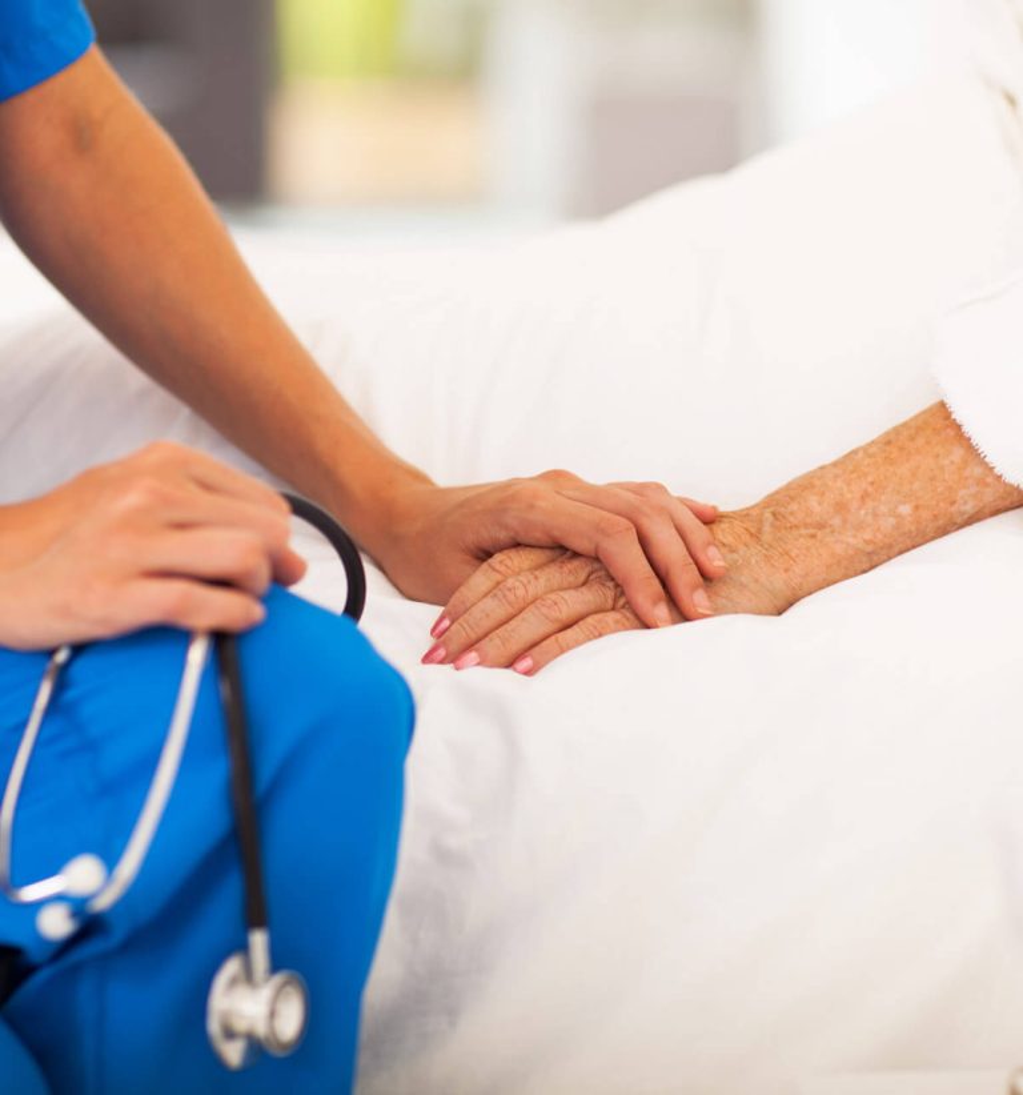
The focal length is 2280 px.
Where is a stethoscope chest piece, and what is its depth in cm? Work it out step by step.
Position in the image: (255, 1013)
Endpoints: (208, 1034), (305, 987)
Apparent size = √((305 - 208)² + (1034 - 987)²) = 108 px
True size ≈ 4.1 cm
Distance from the camera = focal length · true size / apparent size = 2280 · 4.1 / 108 = 86.6 cm
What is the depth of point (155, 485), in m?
0.892
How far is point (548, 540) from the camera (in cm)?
125.7
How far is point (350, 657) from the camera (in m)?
0.925
